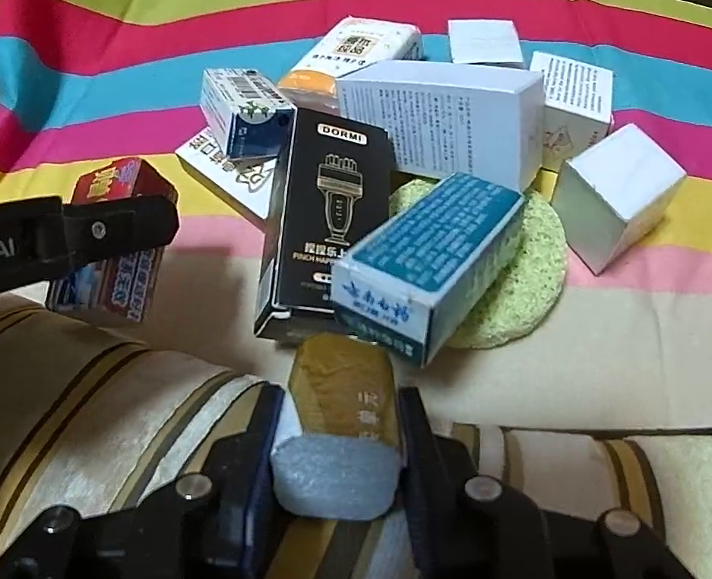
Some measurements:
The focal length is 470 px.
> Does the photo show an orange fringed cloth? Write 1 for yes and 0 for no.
0
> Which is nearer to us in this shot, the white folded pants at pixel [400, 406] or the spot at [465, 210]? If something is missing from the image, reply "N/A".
N/A
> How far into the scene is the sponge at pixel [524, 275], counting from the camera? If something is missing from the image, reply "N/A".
16.6 centimeters
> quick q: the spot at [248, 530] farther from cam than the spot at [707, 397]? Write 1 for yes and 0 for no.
0
